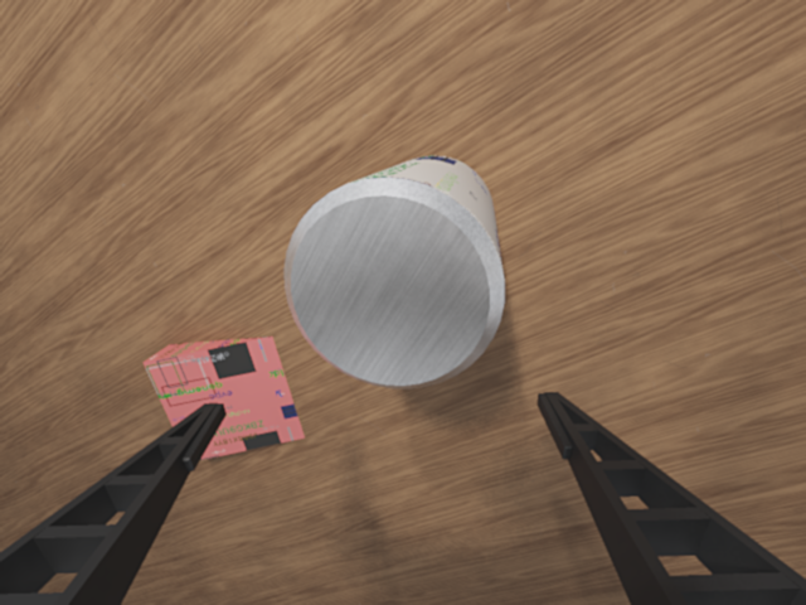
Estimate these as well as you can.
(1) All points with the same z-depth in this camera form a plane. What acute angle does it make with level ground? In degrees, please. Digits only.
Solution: 25
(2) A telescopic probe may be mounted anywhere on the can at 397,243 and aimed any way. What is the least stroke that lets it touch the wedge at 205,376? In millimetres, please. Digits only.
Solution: 106
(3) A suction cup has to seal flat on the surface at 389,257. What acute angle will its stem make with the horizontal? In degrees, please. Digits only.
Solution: 90
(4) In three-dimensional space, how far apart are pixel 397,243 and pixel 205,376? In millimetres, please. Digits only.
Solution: 231
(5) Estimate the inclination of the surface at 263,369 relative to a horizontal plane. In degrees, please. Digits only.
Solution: 17
